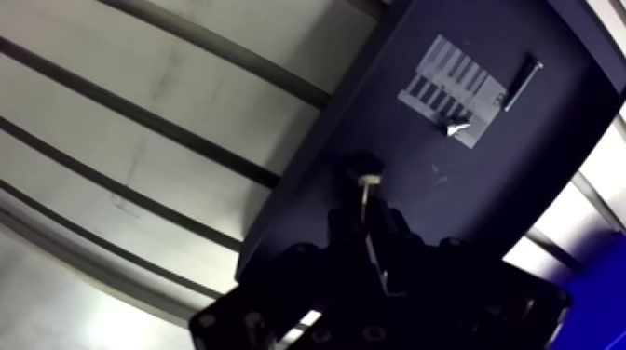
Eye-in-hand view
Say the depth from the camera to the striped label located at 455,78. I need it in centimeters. Somewhere near 15.0 cm.
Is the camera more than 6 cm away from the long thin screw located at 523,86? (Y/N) Y
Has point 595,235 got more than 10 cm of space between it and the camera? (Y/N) Y
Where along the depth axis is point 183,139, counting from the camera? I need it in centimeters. About 17.6 cm from the camera.
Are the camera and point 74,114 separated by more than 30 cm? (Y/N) N
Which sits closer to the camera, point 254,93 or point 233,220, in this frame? Point 254,93, it seems.
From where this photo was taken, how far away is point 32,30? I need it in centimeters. That's 13.9 cm.
